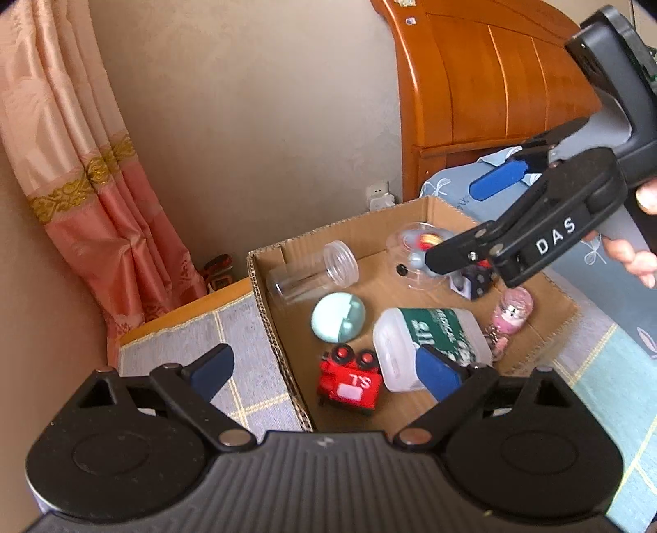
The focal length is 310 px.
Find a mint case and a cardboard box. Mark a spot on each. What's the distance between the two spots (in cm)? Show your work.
Mint case: pixel (339, 318), depth ≈ 29.1 cm
Cardboard box: pixel (373, 279), depth ≈ 36.1 cm
Gap in the image plane ≈ 5.7 cm
Depth gap = 36.1 - 29.1 = 7.0 cm
Total distance = √(gap in the image plane² + depth gap²) = √(5.7² + 7.0²) = 9.0 cm
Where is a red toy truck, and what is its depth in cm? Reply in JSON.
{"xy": [349, 381], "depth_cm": 22.8}
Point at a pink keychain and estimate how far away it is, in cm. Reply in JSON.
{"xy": [511, 316], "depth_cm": 24.1}
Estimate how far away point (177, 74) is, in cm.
58.4
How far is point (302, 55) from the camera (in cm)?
66.5
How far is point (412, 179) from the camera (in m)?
0.840
